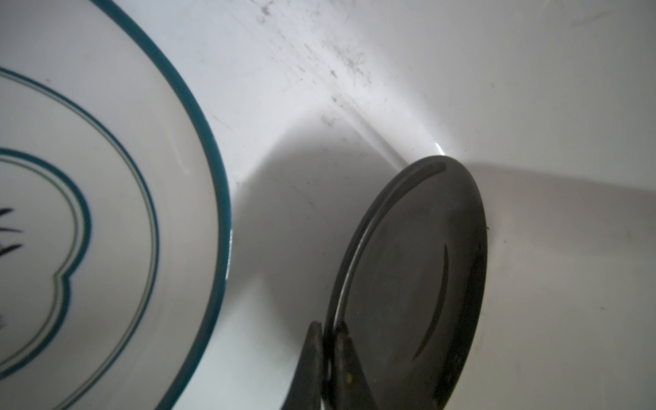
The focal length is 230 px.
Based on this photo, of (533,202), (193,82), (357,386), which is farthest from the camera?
(533,202)

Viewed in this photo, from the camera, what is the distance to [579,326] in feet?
0.467

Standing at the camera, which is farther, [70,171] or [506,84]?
[506,84]

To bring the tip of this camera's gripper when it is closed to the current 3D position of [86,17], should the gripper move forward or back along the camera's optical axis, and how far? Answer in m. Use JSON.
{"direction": "back", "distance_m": 0.017}

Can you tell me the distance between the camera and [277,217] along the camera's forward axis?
0.125 m

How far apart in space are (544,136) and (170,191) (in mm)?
191

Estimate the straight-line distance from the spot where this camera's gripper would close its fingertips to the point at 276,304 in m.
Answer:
0.039

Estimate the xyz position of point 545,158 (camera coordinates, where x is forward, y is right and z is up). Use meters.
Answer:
(0.139, 0.132, 0.023)

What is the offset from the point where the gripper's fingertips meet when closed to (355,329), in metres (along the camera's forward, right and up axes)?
(0.033, 0.017, -0.016)

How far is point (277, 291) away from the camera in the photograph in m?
0.124

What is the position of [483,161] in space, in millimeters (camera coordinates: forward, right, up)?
(163, 111, 26)

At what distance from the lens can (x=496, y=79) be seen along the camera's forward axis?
119 mm

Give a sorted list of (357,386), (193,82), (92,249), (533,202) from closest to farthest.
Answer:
(357,386) < (92,249) < (193,82) < (533,202)

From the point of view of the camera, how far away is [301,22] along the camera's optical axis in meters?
0.131

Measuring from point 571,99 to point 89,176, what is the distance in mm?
208

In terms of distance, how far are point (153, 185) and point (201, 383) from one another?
0.089 meters

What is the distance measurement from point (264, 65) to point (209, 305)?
0.112 meters

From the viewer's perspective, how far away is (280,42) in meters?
0.127

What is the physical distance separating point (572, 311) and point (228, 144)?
0.230 m

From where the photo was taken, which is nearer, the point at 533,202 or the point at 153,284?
the point at 153,284

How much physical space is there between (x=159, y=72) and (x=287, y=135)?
60mm

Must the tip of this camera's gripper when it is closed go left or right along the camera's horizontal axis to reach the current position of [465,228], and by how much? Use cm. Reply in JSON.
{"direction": "right", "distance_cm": 9.5}

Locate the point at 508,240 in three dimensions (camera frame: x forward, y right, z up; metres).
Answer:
(0.191, 0.151, -0.032)

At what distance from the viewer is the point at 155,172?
90mm

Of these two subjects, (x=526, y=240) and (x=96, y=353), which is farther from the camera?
(x=526, y=240)

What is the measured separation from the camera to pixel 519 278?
0.588 ft

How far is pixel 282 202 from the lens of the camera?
126mm
